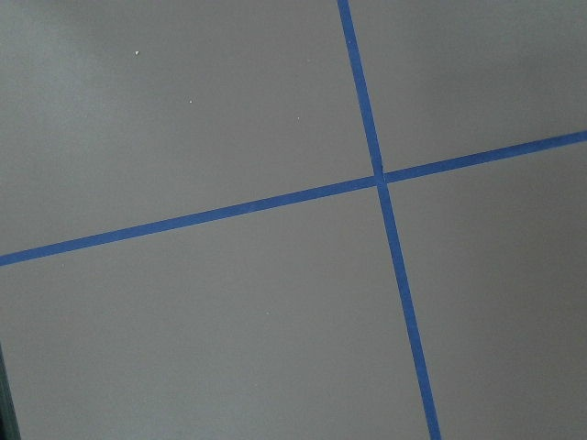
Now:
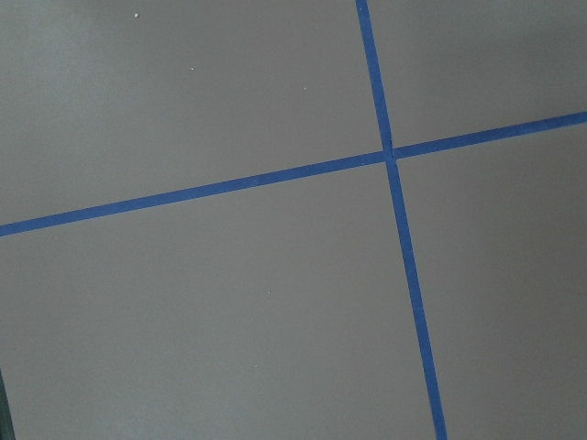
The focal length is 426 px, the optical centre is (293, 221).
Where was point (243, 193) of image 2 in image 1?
[241, 219]
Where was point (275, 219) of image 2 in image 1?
[272, 243]
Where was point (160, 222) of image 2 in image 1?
[162, 248]
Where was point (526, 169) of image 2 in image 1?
[511, 190]
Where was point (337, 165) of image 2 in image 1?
[330, 190]
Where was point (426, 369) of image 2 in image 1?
[421, 386]
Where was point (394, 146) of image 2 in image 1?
[385, 171]
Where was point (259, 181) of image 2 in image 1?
[256, 207]
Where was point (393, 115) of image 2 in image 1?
[382, 141]
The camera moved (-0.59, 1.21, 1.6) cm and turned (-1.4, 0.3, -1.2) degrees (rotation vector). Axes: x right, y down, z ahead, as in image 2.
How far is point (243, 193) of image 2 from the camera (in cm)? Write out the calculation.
In image 1: (241, 219)
Lens distortion: small
Without the rotation = (241, 219) rotated by (1.4, -0.3, 1.2) degrees = (239, 207)
Disparity in y = 207 - 193 = 14 px
Pixels from centre = 207 - 221 = -14 px
Depth = (focal length * move down - pixels from centre * move ahead) / disparity = (426 * 1.21 - (-14) * 1.6) / 14 = (515.46 - (-22.4)) / 14 = 537.86 / 14 = 38.4 cm
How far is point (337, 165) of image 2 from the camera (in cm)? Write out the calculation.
In image 1: (330, 190)
Lens distortion: small
Without the rotation = (330, 190) rotated by (1.4, -0.3, 1.2) degrees = (329, 180)
Disparity in y = 180 - 165 = 15 px
Pixels from centre = 180 - 221 = -41 px
Depth = (focal length * move down - pixels from centre * move ahead) / disparity = (426 * 1.21 - (-41) * 1.6) / 15 = (515.46 - (-65.6)) / 15 = 581.06 / 15 = 38.7 cm
